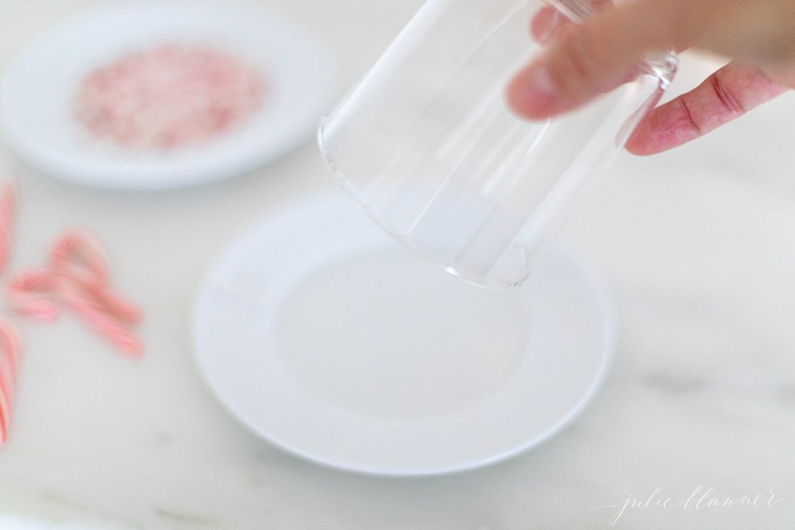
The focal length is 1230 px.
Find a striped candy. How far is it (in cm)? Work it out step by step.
Position in the image: (78, 291)
Edges: (33, 268), (142, 345)
Size in the image = sqrt((142 - 33)^2 + (345 - 268)^2) = 133 px
Physical size: about 5.6 cm
Distance from the camera = focal length * physical size / size in the image = 1230 * 5.6 / 133 = 51.8 cm
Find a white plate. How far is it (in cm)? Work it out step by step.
Position in the image: (391, 346)
Edges: (194, 317), (601, 377)
Size in the image = sqrt((601 - 194)^2 + (377 - 317)^2) = 411 px
Physical size: about 16.6 cm
Distance from the camera = focal length * physical size / size in the image = 1230 * 16.6 / 411 = 49.7 cm
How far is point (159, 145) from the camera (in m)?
0.589
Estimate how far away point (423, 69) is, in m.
0.410
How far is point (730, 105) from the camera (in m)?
0.505
